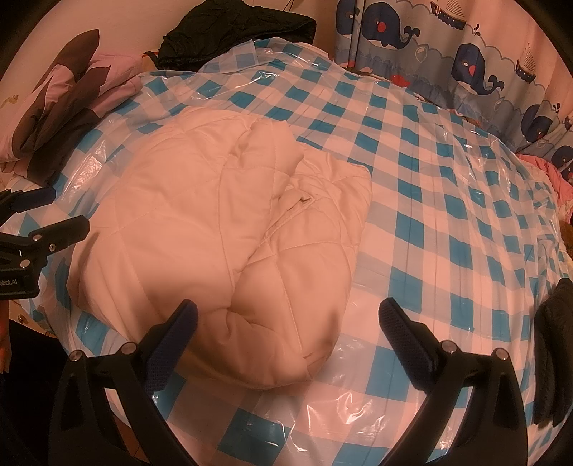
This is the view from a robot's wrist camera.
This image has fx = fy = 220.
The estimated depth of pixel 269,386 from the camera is 4.7 in.
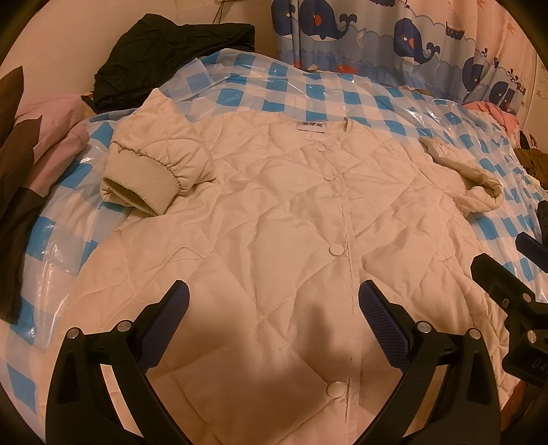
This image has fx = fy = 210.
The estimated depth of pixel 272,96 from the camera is 18.9 in.
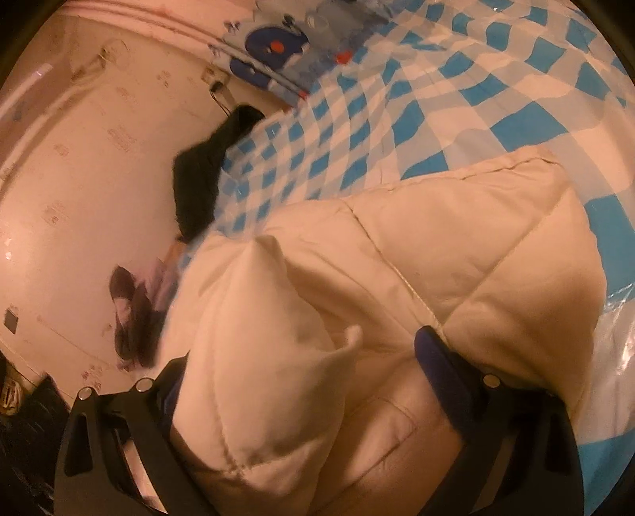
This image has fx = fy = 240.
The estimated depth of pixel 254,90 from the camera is 36.8 in.
